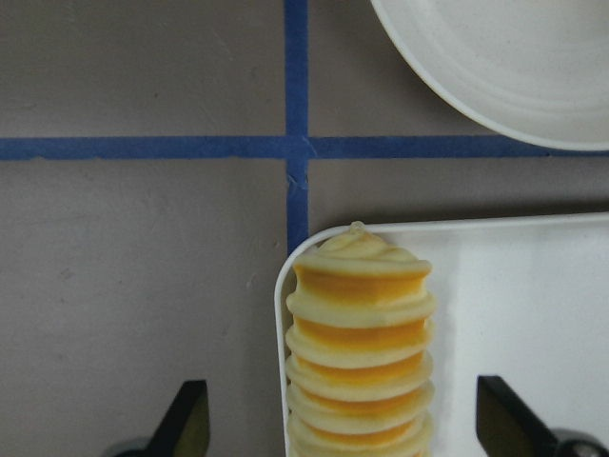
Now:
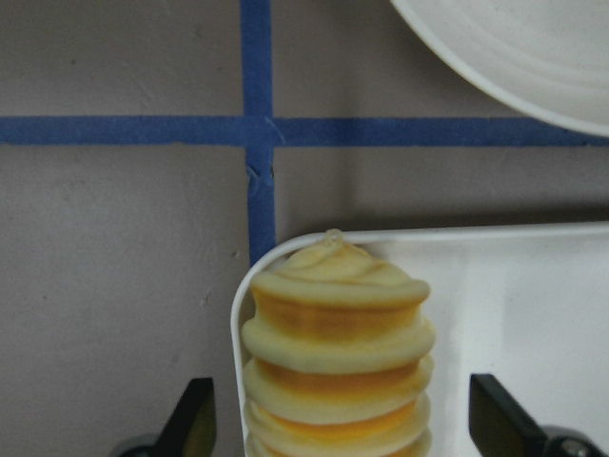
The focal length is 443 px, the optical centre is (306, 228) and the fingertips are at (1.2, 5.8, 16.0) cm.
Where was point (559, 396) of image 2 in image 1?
[537, 359]
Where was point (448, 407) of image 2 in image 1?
[447, 369]
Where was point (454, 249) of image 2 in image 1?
[449, 238]
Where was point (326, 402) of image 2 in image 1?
[355, 350]
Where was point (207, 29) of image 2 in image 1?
[260, 71]
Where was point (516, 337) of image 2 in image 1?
[500, 309]
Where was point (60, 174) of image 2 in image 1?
[140, 182]
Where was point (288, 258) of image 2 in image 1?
[321, 245]
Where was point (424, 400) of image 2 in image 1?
[428, 356]
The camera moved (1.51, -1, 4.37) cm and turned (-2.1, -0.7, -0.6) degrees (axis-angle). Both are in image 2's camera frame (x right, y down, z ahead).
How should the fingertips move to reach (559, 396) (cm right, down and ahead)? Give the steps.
Same point in image 1: (537, 359)
Lens distortion: small
With the camera's turn undone = (537, 359) rotated by (2.1, 0.7, 0.6) degrees = (540, 345)
Disparity in y = 345 − 396 = -51 px
Pixels from centre = 345 − 228 = 117 px
Depth = (focal length × move down − pixels from centre × move ahead) ÷ disparity = (443 × (-1) − 117 × 4.37) ÷ (-51) = (-443 − 511.29) ÷ (-51) = -954.29 ÷ (-51) = 18.7 cm
Right of the camera = (x − centre x) × depth ÷ focal length = (559 − 306) × 18.7 ÷ 443 = 10.7 cm
Down from the camera = (y − centre y) × depth ÷ focal length = (396 − 228) × 18.7 ÷ 443 = 7.1 cm
Offset = (right, down, depth) − fingertips = (10.7, 7.1, 18.7) − (1.2, 5.8, 16.0) = (9.5, 1.3, 2.7) cm
Would the fingertips close on that exact spot? no
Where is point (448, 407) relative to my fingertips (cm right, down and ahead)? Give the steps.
Same point in image 1: (447, 369)
Lens distortion: small
With the camera's turn undone = (447, 369) rotated by (2.1, 0.7, 0.6) degrees = (450, 353)
Disparity in y = 353 − 407 = -54 px
Pixels from centre = 353 − 228 = 125 px
Depth = (focal length × move down − pixels from centre × move ahead) ÷ disparity = (443 × (-1) − 125 × 4.37) ÷ (-54) = (-443 − 546.25) ÷ (-54) = -989.25 ÷ (-54) = 18.3 cm
Right of the camera = (x − centre x) × depth ÷ focal length = (448 − 306) × 18.3 ÷ 443 = 5.9 cm
Down from the camera = (y − centre y) × depth ÷ focal length = (407 − 228) × 18.3 ÷ 443 = 7.4 cm
Offset = (right, down, depth) − fingertips = (5.9, 7.4, 18.3) − (1.2, 5.8, 16.0) = (4.7, 1.6, 2.3) cm
Would the fingertips close on that exact spot? no
